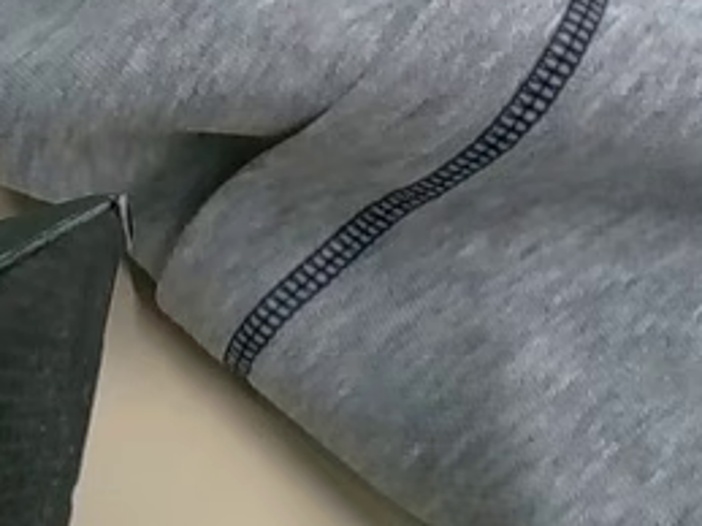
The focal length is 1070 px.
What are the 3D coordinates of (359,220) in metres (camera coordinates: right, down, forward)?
(0.001, -0.006, 0.154)

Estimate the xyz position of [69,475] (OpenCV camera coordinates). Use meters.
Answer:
(-0.023, 0.017, 0.093)

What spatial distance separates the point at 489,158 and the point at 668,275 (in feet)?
0.095

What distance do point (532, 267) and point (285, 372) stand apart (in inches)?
1.47

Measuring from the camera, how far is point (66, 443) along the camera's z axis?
91 millimetres

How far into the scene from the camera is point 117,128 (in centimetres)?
15.3

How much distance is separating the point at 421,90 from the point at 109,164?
0.048m

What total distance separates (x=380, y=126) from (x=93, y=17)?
0.152 feet

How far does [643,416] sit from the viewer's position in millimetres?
138

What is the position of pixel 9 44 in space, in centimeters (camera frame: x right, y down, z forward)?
(-5.1, -3.3, 16.0)

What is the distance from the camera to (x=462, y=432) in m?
0.143

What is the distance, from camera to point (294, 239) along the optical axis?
0.156 m

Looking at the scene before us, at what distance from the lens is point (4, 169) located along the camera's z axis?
0.160m

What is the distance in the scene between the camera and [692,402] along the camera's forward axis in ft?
0.454

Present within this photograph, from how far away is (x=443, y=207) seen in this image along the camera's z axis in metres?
0.151

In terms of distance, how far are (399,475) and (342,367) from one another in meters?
0.016

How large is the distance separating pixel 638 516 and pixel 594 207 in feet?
0.134

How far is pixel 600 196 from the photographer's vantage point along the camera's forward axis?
0.147 m
